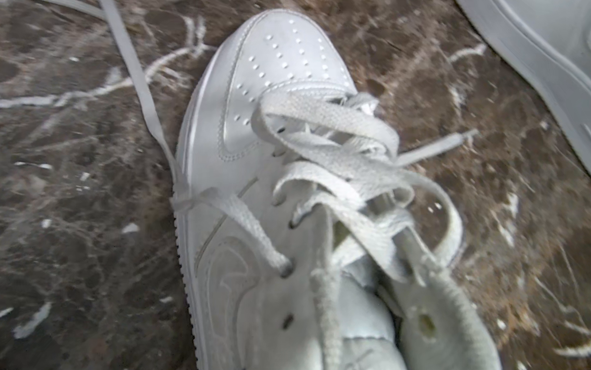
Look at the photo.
Query: please estimate depth for the surface at (488, 253)
In mm, please.
Result: 251 millimeters
Query: Please compare the surface at (376, 132) and the surface at (545, 36) and say which is nearer to the camera.
Result: the surface at (376, 132)
Query: how about the surface at (10, 277), is it farther than 300 millimeters from the camera
(yes/no)
Result: no
Query: Measured from the camera, is the surface at (578, 57) farther than the surface at (2, 304)? (yes/no)
Result: yes
Query: What's the depth to the surface at (70, 275)? In mm, please.
Result: 144 millimeters
Query: How far do you reckon the surface at (2, 304) is from the surface at (488, 253)? In mm, please.
Result: 297 millimeters
